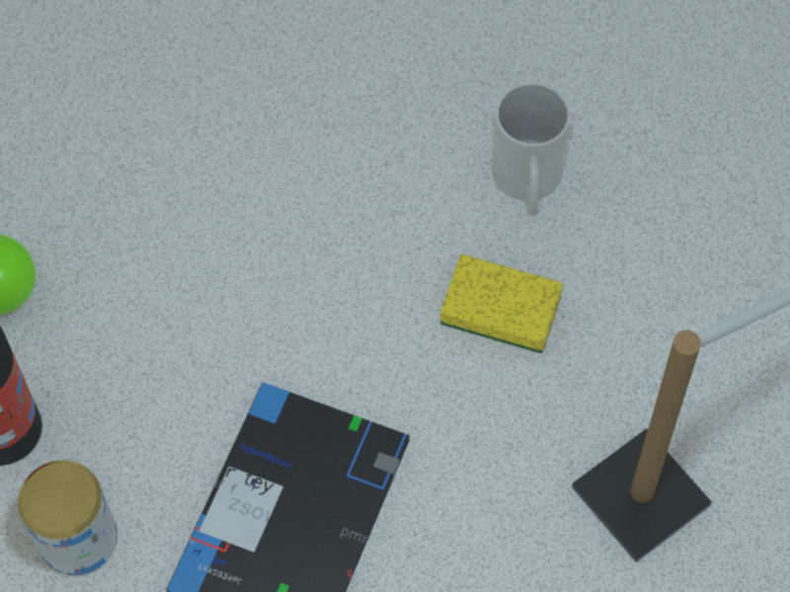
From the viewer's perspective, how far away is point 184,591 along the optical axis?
1.760 metres

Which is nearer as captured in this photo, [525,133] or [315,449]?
[315,449]

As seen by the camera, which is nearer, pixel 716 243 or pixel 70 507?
pixel 70 507

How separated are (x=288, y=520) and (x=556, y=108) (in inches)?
19.03

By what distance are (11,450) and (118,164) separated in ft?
1.101

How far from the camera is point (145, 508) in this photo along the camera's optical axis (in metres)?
1.808

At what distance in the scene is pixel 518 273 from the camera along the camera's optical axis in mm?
1882

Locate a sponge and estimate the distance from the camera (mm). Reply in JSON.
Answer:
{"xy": [501, 303], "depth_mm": 1868}

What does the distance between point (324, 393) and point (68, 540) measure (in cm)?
30.1

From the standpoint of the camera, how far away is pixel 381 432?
1828 millimetres

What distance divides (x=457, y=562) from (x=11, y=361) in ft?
1.463

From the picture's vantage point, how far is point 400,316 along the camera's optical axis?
74.60 inches

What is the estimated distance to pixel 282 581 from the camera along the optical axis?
1.764 m

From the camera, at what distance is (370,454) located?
1.818 metres

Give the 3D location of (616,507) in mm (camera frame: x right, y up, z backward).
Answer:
(205, -196, -1789)

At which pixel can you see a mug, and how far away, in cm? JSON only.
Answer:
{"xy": [531, 124], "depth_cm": 195.2}

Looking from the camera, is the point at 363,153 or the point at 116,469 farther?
the point at 363,153

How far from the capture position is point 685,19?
6.717 feet

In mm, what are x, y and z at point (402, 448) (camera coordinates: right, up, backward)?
(7, -144, -1821)
